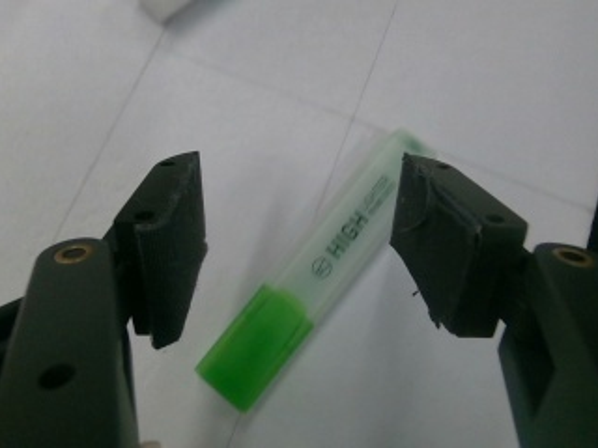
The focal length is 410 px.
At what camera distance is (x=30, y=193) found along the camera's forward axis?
0.16 m

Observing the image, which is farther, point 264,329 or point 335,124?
point 335,124

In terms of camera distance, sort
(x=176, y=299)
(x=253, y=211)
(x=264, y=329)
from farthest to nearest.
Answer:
1. (x=253, y=211)
2. (x=264, y=329)
3. (x=176, y=299)

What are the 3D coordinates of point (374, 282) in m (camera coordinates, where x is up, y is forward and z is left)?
(-0.023, 0.161, -0.029)

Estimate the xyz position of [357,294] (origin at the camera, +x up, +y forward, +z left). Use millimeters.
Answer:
(-27, 160, -23)

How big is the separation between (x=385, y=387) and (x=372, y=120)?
10.8cm

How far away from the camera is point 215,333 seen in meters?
0.15

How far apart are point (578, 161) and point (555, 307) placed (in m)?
0.14

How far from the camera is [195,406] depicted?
14.7 centimetres

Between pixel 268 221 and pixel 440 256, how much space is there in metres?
0.08

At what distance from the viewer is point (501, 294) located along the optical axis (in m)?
0.09

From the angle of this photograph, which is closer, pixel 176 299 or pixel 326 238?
pixel 176 299

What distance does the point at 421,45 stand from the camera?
184mm

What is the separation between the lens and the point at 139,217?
3.25 inches

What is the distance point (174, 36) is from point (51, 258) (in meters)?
0.14

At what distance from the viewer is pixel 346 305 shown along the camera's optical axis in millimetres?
158

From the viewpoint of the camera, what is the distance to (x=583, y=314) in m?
0.07

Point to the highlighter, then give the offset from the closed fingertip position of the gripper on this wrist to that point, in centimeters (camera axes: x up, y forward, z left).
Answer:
(316, 280), offset (-2.5, 4.0, -0.9)
